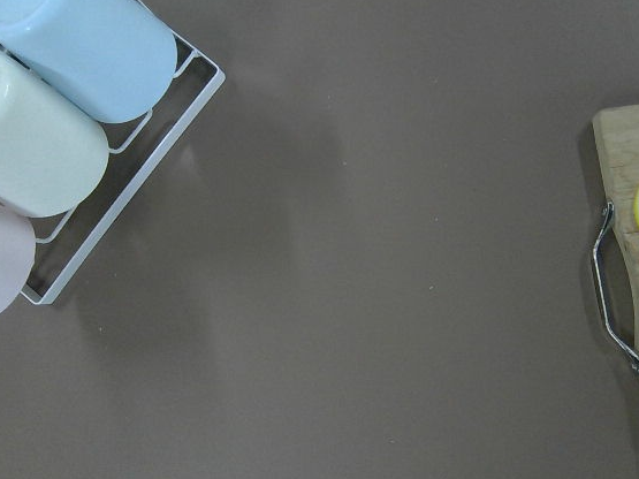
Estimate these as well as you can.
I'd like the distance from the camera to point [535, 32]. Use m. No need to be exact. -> 0.38 m
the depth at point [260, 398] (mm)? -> 385 mm
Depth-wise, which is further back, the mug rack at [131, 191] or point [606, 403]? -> The mug rack at [131, 191]
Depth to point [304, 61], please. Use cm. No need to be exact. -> 40 cm
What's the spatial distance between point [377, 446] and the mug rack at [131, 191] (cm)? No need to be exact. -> 26 cm
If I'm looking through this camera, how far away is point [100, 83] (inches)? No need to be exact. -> 12 in
